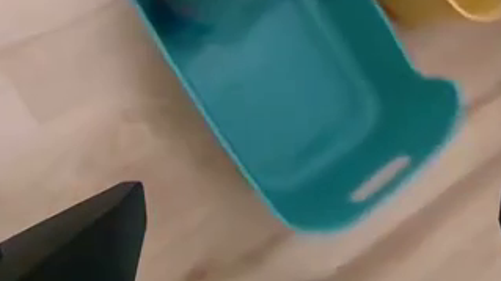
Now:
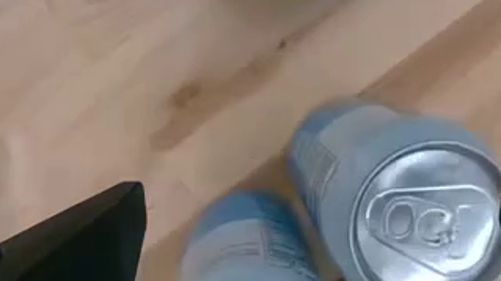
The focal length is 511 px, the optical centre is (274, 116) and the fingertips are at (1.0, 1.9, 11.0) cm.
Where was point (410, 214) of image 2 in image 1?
out of view
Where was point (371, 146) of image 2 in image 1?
out of view
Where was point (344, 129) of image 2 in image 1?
out of view
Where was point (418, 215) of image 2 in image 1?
out of view
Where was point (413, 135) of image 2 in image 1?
out of view
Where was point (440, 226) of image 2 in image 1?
out of view
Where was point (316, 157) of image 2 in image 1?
out of view
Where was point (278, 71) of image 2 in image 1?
[266, 260]
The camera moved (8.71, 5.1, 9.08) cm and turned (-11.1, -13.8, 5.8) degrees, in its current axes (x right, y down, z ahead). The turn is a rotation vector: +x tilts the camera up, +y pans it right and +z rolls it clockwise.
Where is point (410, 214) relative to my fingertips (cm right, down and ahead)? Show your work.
Same point in image 1: out of view, so can't triangulate
Estimated depth ≈ 16.2 cm
Right of the camera = (x − centre x) × depth ÷ focal length = (410 − 274) × 16.2 ÷ 511 = 4.3 cm
Down from the camera = (y − centre y) × depth ÷ focal length = (214 − 116) × 16.2 ÷ 511 = 3.1 cm
Offset = (right, down, depth) − fingertips = (4.3, 3.1, 16.2) − (1.0, 1.9, 11.0) = (3.3, 1.2, 5.2) cm
Between the fingers? no
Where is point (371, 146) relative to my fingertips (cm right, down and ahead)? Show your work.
Same point in image 1: out of view, so can't triangulate
Estimated depth ≈ 16.6 cm
Right of the camera = (x − centre x) × depth ÷ focal length = (371 − 274) × 16.6 ÷ 511 = 3.2 cm
Down from the camera = (y − centre y) × depth ÷ focal length = (146 − 116) × 16.6 ÷ 511 = 1.0 cm
Offset = (right, down, depth) − fingertips = (3.2, 1.0, 16.6) − (1.0, 1.9, 11.0) = (2.2, -0.9, 5.6) cm
Between the fingers? no
